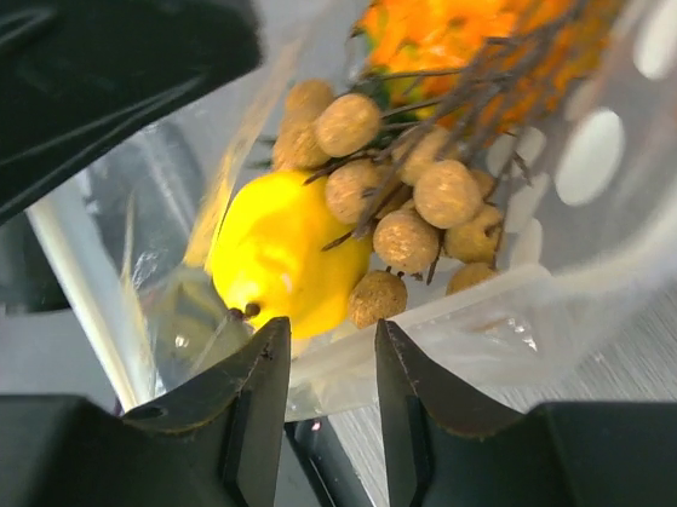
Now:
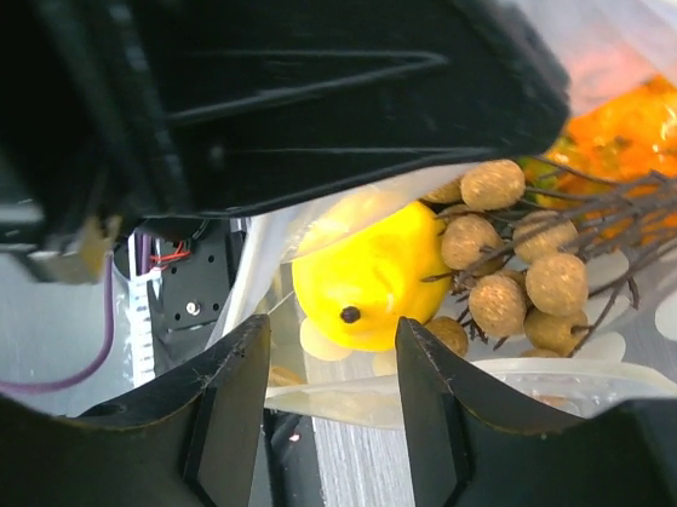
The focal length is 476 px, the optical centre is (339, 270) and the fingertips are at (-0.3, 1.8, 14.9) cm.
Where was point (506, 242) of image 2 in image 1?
[388, 174]
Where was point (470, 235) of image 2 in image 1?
[345, 186]
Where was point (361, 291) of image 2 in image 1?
[254, 284]
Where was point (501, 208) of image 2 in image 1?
[370, 143]
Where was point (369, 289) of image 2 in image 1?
[261, 278]
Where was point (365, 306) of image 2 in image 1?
[262, 297]
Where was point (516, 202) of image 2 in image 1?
[378, 131]
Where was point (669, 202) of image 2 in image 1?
[525, 61]
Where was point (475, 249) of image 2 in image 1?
[357, 198]
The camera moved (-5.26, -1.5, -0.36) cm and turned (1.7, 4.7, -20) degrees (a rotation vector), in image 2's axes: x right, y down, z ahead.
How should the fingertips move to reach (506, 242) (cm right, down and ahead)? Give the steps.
Same point in image 1: (388, 174)
Lens distortion: small
Corrected for the turn = (388, 174) rotated by (-1.7, -4.7, 20) degrees = (376, 205)
Parallax in x = 376 - 506 = -130 px
Pixels from centre = 376 - 339 = 37 px
Depth = (focal length * move right - pixels from centre * move ahead) / parallax = (476 * (-5.26) - 37 * (-0.36)) / (-130) = (-2503.76 - (-13.32)) / (-130) = -2490.44 / (-130) = 19.2 cm
Right of the camera = (x - centre x) * depth / focal length = (506 - 339) * 19.2 / 476 = 6.7 cm
Down from the camera = (y - centre y) * depth / focal length = (242 - 270) * 19.2 / 476 = -1.1 cm
Offset = (right, down, depth) - fingertips = (6.7, -1.1, 19.2) - (-0.3, 1.8, 14.9) = (7.0, -2.9, 4.3) cm
Is that point where the fingertips would close? no
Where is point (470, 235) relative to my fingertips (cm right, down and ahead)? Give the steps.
Same point in image 1: (345, 186)
Lens distortion: small
Corrected for the turn = (345, 186) rotated by (-1.7, -4.7, 20) degrees = (333, 201)
Parallax in x = 333 - 470 = -137 px
Pixels from centre = 333 - 339 = -6 px
Depth = (focal length * move right - pixels from centre * move ahead) / parallax = (476 * (-5.26) - (-6) * (-0.36)) / (-137) = (-2503.76 - 2.16) / (-137) = -2505.92 / (-137) = 18.3 cm
Right of the camera = (x - centre x) * depth / focal length = (470 - 339) * 18.3 / 476 = 5.0 cm
Down from the camera = (y - centre y) * depth / focal length = (235 - 270) * 18.3 / 476 = -1.3 cm
Offset = (right, down, depth) - fingertips = (5.0, -1.3, 18.3) - (-0.3, 1.8, 14.9) = (5.3, -3.1, 3.4) cm
Is that point where the fingertips would close? no
